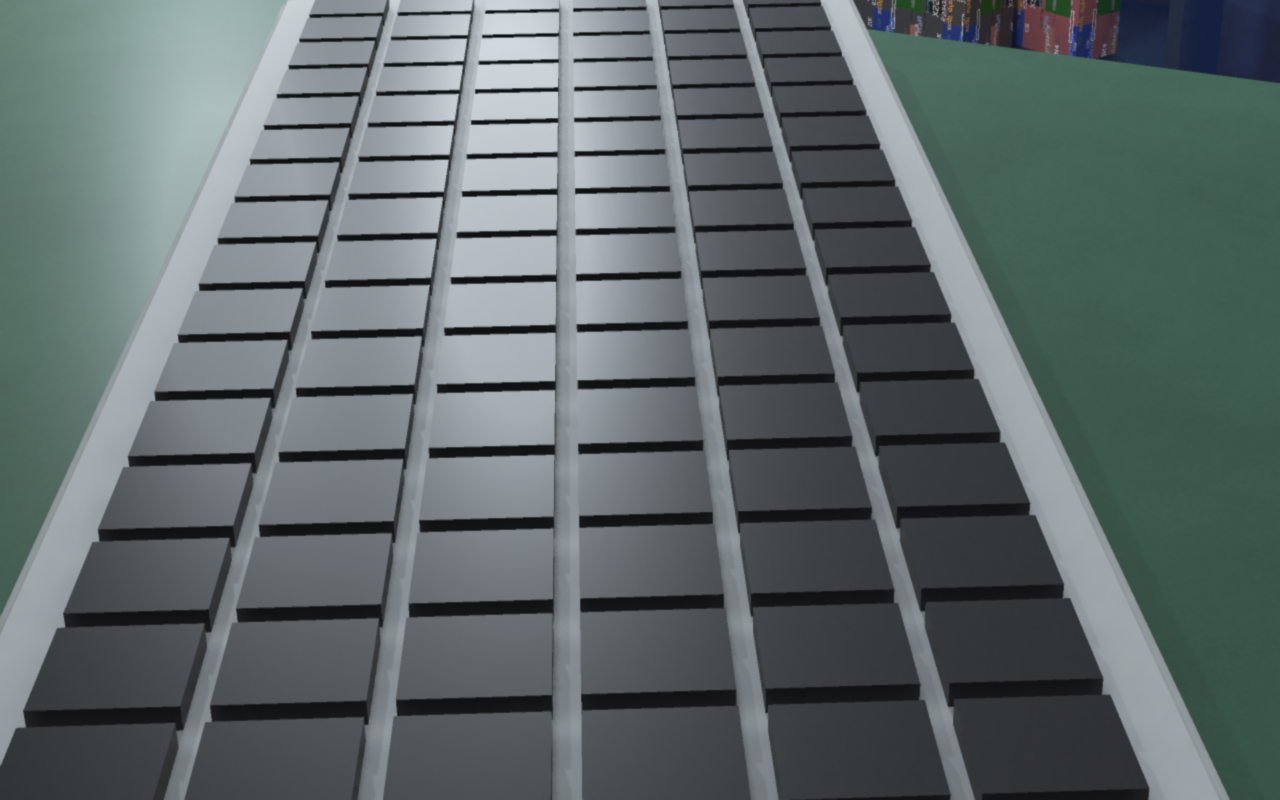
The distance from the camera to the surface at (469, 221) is thirty-four centimetres.
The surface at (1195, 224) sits thirty-eight centimetres from the camera.
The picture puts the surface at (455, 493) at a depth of twenty-six centimetres.
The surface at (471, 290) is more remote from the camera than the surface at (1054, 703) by ten centimetres.
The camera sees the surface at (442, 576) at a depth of twenty-four centimetres.
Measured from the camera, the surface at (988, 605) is twenty-three centimetres away.
